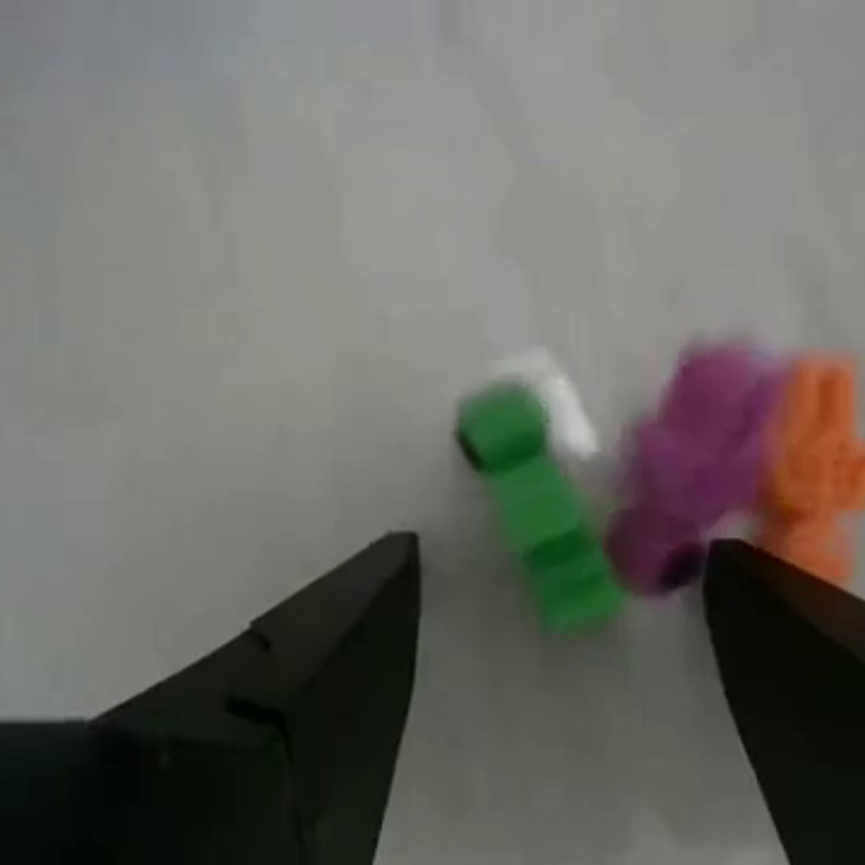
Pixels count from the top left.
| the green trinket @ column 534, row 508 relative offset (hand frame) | left 0.5 centimetres, then up 1.2 centimetres, then back 0.6 centimetres |
